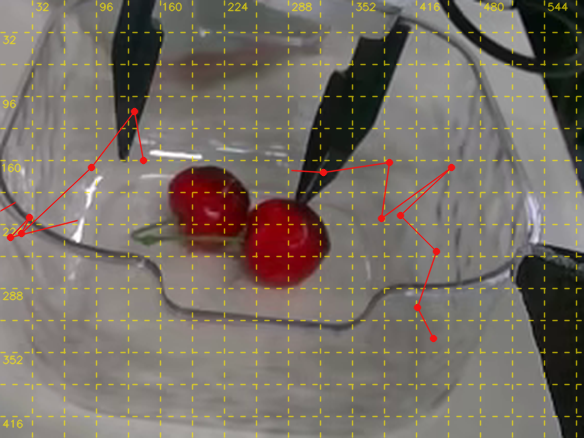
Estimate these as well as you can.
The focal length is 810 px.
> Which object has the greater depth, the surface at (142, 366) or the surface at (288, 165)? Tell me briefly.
The surface at (288, 165) sits farther back.
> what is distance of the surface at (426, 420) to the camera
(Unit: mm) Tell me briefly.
About 269mm from the camera.
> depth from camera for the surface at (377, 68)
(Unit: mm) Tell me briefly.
Depth: 280mm.
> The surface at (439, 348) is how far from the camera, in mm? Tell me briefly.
Maybe 252mm.
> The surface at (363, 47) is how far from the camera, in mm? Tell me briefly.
The surface at (363, 47) sits about 280mm away.
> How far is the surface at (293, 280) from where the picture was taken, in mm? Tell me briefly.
300mm.
